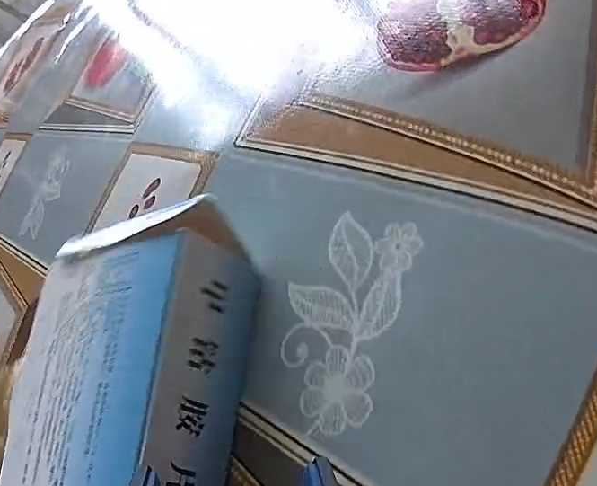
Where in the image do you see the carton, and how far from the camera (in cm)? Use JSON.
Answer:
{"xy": [126, 383], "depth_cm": 12.5}

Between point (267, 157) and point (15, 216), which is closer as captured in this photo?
point (267, 157)

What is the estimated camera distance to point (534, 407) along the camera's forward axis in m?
0.101

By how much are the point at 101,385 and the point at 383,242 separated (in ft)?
0.262

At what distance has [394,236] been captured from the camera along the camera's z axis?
0.462 feet

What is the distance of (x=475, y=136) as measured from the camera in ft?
0.459

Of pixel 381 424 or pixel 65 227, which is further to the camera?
pixel 65 227

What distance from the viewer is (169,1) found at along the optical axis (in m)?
0.293

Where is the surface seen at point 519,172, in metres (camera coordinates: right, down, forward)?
(0.054, -0.019, 0.128)

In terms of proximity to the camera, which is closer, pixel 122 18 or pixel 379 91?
pixel 379 91

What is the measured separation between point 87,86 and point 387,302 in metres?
0.250

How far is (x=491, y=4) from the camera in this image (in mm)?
158

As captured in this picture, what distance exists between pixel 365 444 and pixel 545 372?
0.143 feet

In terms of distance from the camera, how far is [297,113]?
7.27 inches

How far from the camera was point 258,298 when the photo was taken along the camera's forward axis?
0.157m

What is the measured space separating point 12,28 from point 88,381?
2.545 m

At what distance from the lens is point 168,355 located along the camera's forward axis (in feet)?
0.418

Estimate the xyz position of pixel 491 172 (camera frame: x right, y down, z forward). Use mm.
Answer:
(48, -19, 132)
